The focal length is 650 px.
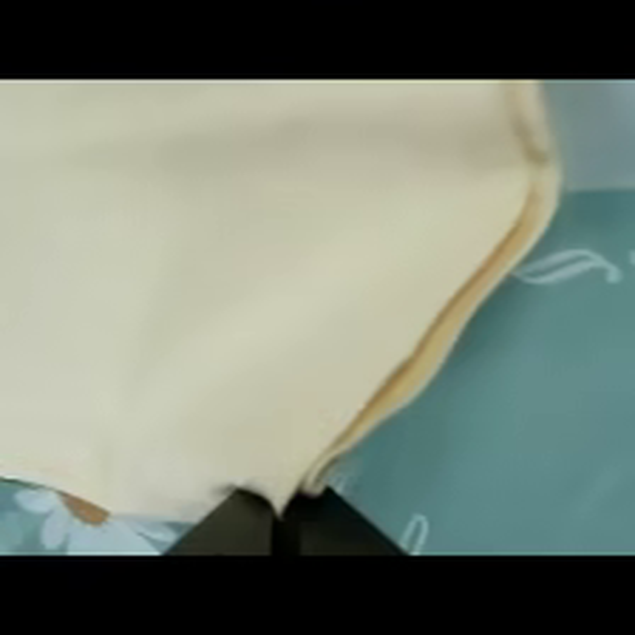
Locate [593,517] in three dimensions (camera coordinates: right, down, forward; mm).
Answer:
(97, 50, 200)

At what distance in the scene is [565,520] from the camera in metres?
0.204

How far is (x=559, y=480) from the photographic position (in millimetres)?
200

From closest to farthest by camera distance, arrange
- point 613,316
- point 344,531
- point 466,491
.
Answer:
point 344,531 < point 613,316 < point 466,491

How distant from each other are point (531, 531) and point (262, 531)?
111 mm

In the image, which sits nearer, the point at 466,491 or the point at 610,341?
the point at 610,341

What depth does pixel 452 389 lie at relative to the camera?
20.6 centimetres

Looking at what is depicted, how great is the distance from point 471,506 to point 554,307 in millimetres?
75

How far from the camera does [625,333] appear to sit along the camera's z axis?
0.175 m

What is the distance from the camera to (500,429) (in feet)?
0.667

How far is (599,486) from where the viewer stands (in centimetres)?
19.5

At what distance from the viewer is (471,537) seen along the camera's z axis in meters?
0.222

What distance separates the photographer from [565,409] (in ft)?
0.626

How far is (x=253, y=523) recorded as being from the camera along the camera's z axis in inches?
5.75

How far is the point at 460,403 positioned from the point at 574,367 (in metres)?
0.036

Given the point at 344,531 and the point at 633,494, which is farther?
the point at 633,494

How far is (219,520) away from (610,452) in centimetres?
11.8

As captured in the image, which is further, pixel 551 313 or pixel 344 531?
pixel 551 313

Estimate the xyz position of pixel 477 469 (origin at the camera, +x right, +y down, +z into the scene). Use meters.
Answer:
(0.066, 0.038, 0.212)

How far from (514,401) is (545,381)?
0.038ft

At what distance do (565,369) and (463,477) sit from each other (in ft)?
0.168

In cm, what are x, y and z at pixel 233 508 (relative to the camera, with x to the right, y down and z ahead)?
(-1.0, 3.7, 15.3)

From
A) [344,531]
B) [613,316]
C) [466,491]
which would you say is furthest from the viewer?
[466,491]
